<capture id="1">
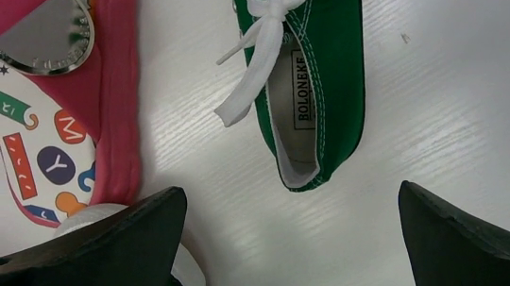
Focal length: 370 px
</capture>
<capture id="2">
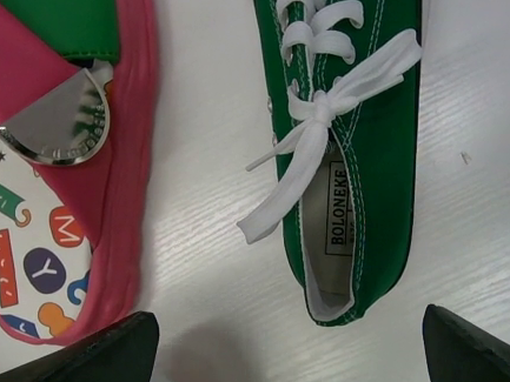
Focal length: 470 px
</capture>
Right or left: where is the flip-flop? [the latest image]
left

